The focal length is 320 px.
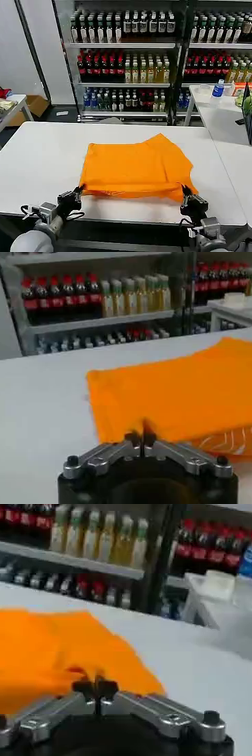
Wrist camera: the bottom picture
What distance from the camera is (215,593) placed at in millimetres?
1070

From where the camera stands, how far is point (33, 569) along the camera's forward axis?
5.259 feet

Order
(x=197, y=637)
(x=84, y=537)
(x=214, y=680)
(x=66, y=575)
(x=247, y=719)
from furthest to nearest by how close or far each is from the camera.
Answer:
(x=66, y=575) → (x=84, y=537) → (x=197, y=637) → (x=214, y=680) → (x=247, y=719)

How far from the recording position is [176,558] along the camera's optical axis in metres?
1.41

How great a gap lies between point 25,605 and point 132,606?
94.1 centimetres

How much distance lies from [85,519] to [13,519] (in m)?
0.31

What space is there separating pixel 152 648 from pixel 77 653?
152 mm

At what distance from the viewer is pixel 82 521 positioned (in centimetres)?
137.2

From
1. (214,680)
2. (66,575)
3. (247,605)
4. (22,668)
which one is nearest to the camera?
(22,668)

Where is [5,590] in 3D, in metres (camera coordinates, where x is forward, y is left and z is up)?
(0.663, 0.258, 0.084)

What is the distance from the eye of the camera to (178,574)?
1.41m

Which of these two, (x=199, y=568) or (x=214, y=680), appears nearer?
(x=214, y=680)

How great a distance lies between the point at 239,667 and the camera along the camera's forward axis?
1.921 feet

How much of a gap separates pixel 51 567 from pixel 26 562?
127mm

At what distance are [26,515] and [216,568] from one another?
84.6 cm

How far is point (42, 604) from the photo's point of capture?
642 mm

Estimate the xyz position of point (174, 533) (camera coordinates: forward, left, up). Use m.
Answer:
(1.254, -0.181, 0.368)

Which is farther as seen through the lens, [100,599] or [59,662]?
[100,599]

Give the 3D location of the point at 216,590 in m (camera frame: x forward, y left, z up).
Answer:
(1.104, -0.293, 0.131)

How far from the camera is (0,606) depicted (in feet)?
1.92

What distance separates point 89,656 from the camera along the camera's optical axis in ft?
1.55

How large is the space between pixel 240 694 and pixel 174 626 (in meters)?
0.23
